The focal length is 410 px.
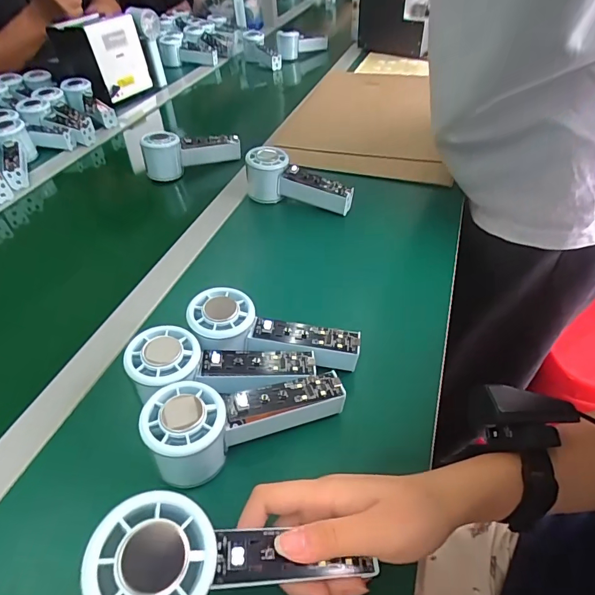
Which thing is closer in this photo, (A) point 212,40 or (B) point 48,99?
(B) point 48,99

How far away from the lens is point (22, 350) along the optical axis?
843mm

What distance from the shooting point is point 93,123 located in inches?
30.58

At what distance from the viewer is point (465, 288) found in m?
0.557

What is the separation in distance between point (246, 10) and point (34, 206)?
93.6 cm

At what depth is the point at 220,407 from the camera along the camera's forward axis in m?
0.293

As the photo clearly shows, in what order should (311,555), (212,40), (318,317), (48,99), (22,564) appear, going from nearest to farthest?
(311,555) → (22,564) → (318,317) → (48,99) → (212,40)

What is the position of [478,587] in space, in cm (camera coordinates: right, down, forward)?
(16.7, 26.8, 37.6)

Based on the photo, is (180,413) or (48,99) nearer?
(180,413)

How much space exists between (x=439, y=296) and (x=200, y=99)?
93.4 cm

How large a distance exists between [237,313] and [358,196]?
0.289 metres

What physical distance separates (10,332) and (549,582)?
94.5cm

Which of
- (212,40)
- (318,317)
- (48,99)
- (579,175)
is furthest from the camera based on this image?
(212,40)

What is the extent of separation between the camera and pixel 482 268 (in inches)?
21.09

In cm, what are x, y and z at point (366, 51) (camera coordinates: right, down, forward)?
(19.2, -68.5, 117.0)

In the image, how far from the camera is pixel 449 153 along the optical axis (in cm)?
55.9

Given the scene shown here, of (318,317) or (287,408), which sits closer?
(287,408)

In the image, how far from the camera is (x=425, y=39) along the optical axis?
1.090 metres

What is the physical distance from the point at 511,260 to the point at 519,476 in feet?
1.050

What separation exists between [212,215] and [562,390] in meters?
0.635

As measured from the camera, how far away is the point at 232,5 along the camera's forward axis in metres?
1.217

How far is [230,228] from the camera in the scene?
1.798ft

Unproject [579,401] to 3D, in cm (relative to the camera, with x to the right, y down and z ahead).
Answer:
(46.0, 17.0, 67.2)
